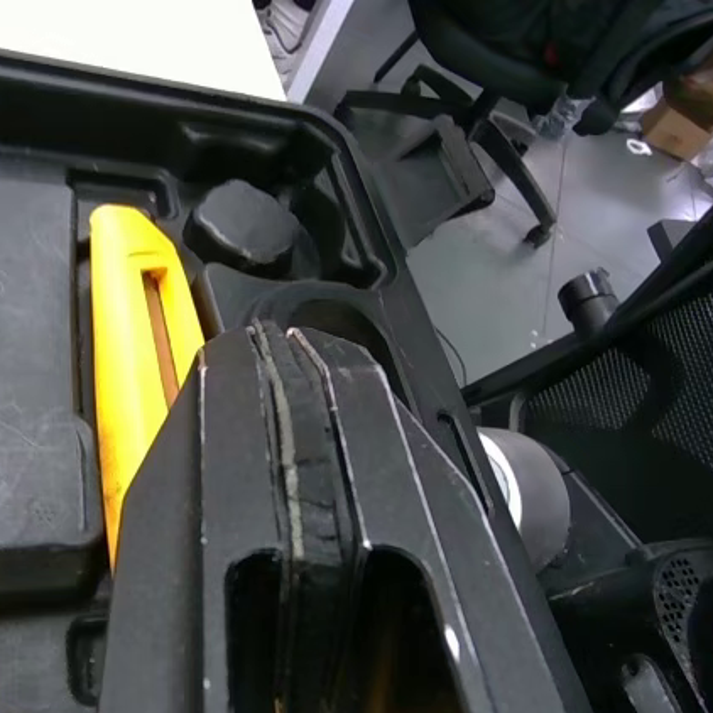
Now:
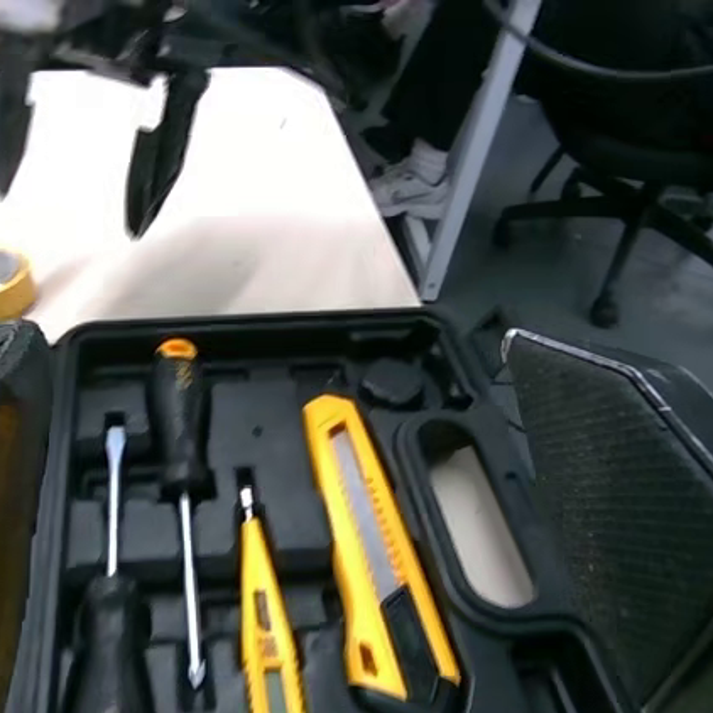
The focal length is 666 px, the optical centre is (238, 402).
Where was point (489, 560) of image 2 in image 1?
hidden
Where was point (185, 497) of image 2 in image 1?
out of view
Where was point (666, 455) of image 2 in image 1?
on the gripper
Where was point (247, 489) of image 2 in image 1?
out of view
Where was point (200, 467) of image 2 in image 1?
out of view
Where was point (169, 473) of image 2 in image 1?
out of view
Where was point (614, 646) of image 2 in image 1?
on the gripper
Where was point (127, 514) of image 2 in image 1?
out of view
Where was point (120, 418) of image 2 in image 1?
out of view
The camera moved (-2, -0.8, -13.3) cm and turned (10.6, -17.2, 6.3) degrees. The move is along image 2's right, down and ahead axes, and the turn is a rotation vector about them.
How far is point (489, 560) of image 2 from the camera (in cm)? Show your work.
In image 1: hidden, so can't triangulate
Depth ~ 24.7 cm
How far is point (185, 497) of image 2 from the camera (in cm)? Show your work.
In image 1: out of view, so can't triangulate
Depth ~ 25.2 cm
